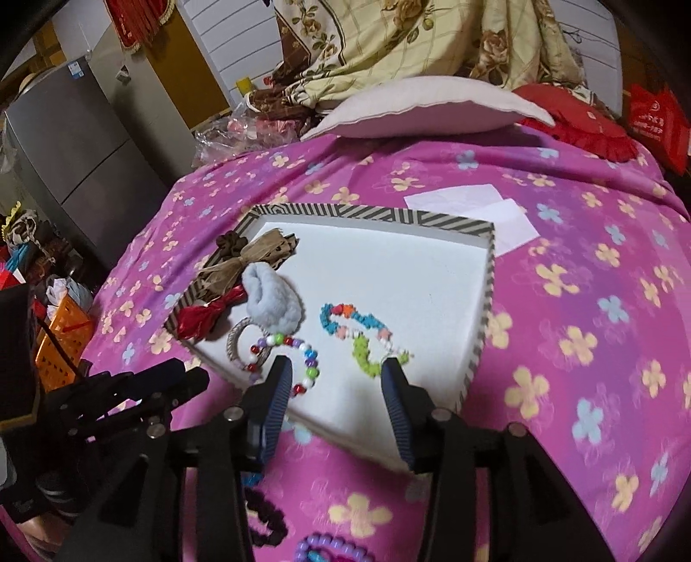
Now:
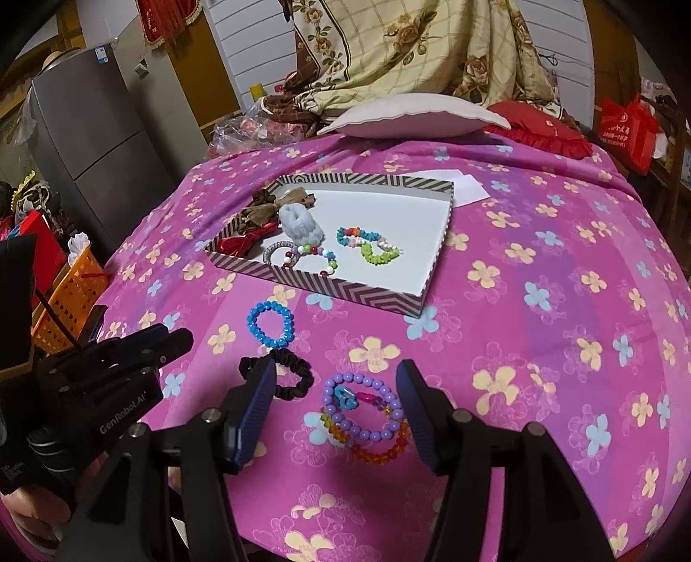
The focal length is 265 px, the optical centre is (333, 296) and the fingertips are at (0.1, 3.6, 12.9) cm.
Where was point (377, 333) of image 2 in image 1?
[364, 488]
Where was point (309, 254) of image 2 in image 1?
[283, 347]
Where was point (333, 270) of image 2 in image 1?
[313, 383]
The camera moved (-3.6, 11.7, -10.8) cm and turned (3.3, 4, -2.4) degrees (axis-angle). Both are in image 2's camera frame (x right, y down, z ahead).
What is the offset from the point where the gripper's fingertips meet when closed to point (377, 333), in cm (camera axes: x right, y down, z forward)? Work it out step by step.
Same point in image 1: (364, 488)
Lens distortion: too large to triangulate
Depth ≈ 25.9 cm
Right of the camera = (x - centre x) · depth / focal length = (377 - 333) · 25.9 / 265 = 4.3 cm
Down from the camera = (y - centre y) · depth / focal length = (333 - 296) · 25.9 / 265 = 3.6 cm
Offset = (right, down, depth) - fingertips = (4.3, 3.6, 25.9) - (0.1, 3.6, 12.9) = (4.2, 0.0, 13.0) cm
Between the fingers? no
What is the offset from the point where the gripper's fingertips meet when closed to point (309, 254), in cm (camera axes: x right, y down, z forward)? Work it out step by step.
Same point in image 1: (283, 347)
Lens distortion: small
Corrected for the turn = (283, 347) rotated by (-3.3, -4, 2.4) degrees = (260, 361)
Shift in y = 361 - 254 = 107 px
Pixels from centre = 361 - 296 = 65 px
Depth = (focal length · move down - pixels from centre · move ahead) / shift = (265 · 11.7 - 65 · (-10.8)) / 107 = (3100.5 - (-702)) / 107 = 3802.5 / 107 = 35.5 cm
Right of the camera = (x - centre x) · depth / focal length = (309 - 333) · 35.5 / 265 = -3.2 cm
Down from the camera = (y - centre y) · depth / focal length = (254 - 296) · 35.5 / 265 = -5.6 cm
Offset = (right, down, depth) - fingertips = (-3.2, -5.6, 35.5) - (0.1, 3.6, 12.9) = (-3.3, -9.2, 22.6) cm
Between the fingers? no
